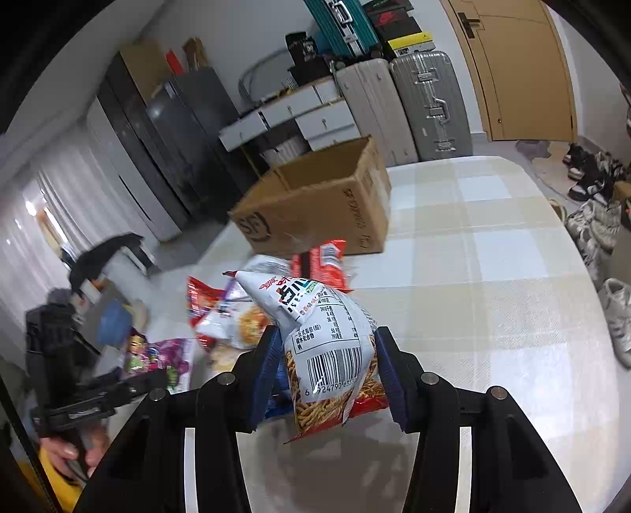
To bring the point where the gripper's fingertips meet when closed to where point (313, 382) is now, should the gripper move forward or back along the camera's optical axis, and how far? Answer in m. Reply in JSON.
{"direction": "back", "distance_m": 0.036}

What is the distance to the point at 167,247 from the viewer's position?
3.078m

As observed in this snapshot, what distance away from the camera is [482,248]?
240 mm

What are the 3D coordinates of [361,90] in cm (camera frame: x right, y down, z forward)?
(20.8, -111.7, 115.7)

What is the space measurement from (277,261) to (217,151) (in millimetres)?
2065

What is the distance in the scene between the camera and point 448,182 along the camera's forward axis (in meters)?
0.362

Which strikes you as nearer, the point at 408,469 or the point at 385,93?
the point at 408,469

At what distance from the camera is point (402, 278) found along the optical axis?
0.862 ft

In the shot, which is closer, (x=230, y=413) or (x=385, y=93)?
(x=230, y=413)

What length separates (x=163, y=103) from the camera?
1463 millimetres

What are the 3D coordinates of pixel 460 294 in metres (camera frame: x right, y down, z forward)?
(0.132, 0.020, 0.215)

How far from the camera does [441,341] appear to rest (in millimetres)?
192

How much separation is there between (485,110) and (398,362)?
218.4 centimetres

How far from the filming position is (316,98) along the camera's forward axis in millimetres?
1296

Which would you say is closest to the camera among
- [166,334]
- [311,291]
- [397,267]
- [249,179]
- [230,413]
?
[230,413]

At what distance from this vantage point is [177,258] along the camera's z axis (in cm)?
240.0

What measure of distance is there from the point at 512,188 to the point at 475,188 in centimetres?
6.7

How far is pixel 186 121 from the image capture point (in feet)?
5.249

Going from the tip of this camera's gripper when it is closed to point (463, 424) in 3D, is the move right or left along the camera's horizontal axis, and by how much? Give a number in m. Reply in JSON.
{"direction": "right", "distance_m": 0.044}

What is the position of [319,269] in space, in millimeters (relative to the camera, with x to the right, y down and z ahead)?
(-8, -5, 242)

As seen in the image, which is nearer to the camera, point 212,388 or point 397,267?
point 212,388

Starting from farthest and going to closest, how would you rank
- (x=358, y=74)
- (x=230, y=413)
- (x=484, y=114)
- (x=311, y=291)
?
(x=484, y=114) > (x=358, y=74) > (x=311, y=291) > (x=230, y=413)

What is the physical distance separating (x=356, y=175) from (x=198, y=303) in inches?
10.30

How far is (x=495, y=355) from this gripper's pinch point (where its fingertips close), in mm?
146

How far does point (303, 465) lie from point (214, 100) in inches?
102.23

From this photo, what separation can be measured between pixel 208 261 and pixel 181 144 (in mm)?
2110

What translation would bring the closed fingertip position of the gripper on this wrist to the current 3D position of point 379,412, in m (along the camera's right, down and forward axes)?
(0.042, 0.077, 0.044)
